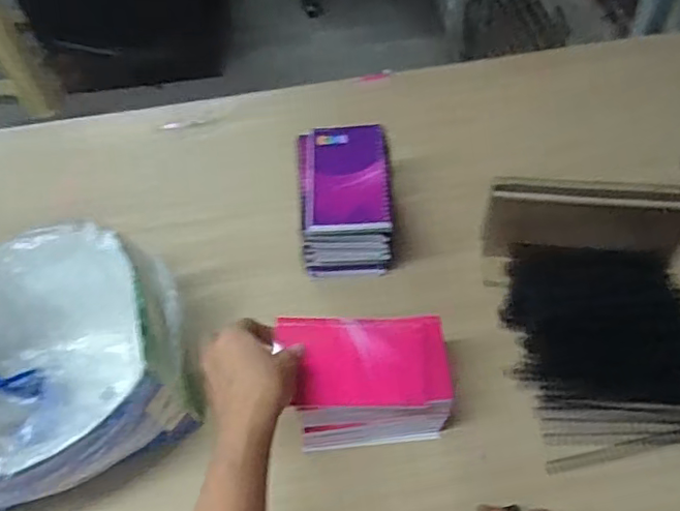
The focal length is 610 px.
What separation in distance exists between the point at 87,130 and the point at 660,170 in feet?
2.92

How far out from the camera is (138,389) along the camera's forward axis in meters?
0.49

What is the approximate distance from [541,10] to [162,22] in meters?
1.65

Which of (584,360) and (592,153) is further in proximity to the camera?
(592,153)

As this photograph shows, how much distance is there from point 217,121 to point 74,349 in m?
0.41

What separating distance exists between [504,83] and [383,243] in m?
0.61

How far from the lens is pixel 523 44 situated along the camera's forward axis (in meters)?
1.84

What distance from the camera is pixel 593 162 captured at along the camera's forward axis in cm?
106.7

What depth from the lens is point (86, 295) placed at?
2.095ft

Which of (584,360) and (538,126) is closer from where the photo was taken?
(584,360)

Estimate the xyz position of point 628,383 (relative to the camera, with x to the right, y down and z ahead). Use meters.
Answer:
(0.284, 0.126, 0.597)

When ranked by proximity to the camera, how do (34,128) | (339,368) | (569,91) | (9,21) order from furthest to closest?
(9,21) > (569,91) > (34,128) > (339,368)

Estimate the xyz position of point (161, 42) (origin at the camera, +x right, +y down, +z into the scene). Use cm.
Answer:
(-77.2, -91.9, 262.7)

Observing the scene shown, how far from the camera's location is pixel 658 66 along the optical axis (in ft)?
3.13

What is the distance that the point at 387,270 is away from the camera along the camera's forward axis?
705mm

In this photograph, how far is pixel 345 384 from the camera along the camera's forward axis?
52.2cm

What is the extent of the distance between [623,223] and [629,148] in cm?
48.5

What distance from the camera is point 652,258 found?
60.7 cm

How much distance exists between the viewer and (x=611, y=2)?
1226mm

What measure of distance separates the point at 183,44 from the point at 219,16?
0.665ft

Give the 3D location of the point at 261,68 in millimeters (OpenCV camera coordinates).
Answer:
(-341, -816, 2656)

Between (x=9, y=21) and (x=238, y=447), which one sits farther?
(x=9, y=21)

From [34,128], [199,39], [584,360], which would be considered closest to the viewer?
[584,360]
